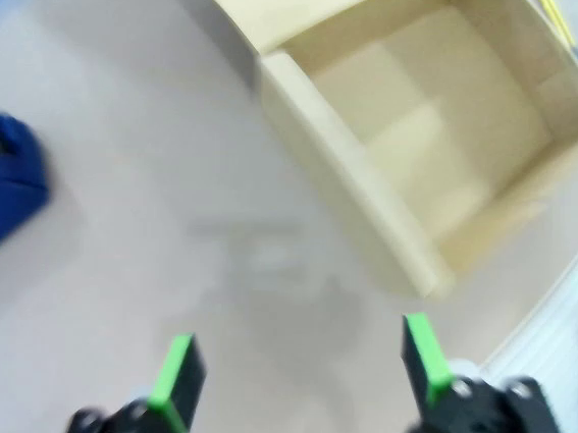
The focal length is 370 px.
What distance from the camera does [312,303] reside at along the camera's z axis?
0.290 m

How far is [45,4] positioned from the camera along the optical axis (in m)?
0.287

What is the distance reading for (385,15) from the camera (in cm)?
27.2

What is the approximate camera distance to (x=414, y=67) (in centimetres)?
32.0

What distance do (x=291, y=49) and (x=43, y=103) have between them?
0.231 m

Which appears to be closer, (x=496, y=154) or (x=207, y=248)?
(x=207, y=248)

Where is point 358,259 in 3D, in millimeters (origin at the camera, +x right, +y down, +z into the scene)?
(57, 35, 299)

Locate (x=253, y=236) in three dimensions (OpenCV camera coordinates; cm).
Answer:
(-2.8, 1.6, 28.9)

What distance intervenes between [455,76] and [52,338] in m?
0.442

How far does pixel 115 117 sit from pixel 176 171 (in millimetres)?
75

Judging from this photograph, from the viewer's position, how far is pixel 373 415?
288 mm

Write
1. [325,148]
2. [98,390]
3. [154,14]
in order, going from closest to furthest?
[325,148] → [98,390] → [154,14]

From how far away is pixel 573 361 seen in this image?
0.470m

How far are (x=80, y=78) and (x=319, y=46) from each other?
0.214 m

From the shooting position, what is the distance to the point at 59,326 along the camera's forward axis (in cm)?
25.9

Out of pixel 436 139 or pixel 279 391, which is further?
pixel 436 139

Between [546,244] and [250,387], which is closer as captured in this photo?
[250,387]

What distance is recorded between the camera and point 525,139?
1.072ft

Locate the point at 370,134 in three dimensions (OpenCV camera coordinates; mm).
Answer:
(70, -71, 309)

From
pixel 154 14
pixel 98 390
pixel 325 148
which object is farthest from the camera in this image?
pixel 154 14

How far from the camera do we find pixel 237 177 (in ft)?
0.957

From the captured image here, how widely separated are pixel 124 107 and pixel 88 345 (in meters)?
0.202
